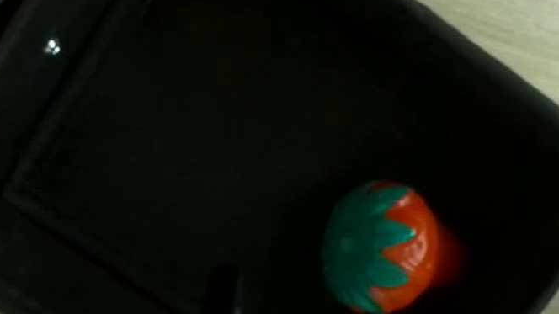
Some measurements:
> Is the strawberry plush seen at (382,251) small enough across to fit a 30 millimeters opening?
no
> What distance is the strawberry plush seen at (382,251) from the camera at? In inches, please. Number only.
7.9
